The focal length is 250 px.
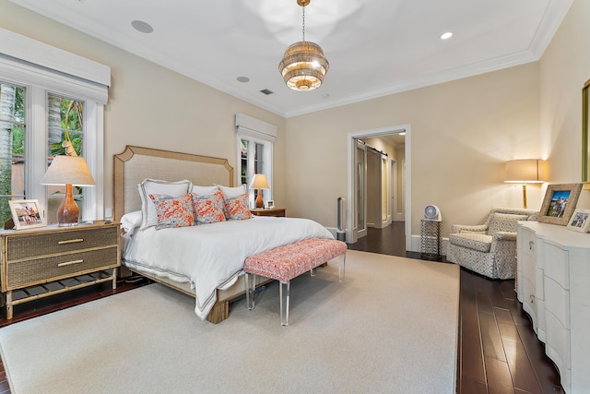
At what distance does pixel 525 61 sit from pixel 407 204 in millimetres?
2595

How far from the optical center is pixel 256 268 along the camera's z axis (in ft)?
6.94

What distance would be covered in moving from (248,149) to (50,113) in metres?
3.03

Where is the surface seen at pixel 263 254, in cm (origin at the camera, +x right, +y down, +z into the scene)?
(-29, 53, 231)

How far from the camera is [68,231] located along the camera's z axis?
2.40m

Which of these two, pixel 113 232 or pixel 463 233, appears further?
pixel 463 233

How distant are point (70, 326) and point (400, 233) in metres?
6.22

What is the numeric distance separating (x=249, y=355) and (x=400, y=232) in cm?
588

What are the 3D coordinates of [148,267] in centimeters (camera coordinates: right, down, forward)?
(-152, 73, 261)

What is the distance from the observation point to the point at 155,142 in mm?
3602

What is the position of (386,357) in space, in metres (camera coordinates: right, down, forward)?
(0.58, 1.02, 1.60)

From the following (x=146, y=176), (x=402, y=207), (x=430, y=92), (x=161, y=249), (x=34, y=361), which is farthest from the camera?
(x=402, y=207)

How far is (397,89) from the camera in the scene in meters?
4.60

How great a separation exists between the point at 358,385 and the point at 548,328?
4.14 feet

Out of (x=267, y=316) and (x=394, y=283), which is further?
(x=394, y=283)

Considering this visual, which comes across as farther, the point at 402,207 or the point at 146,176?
the point at 402,207

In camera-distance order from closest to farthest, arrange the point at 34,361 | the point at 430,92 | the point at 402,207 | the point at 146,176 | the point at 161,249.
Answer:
the point at 34,361 < the point at 161,249 < the point at 146,176 < the point at 430,92 < the point at 402,207

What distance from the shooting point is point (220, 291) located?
2047mm

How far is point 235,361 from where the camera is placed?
1578 millimetres

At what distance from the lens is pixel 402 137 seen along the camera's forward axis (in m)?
7.98

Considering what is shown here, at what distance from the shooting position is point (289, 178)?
6.08m

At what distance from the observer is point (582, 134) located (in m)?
2.17

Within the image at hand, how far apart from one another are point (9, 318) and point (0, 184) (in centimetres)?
133
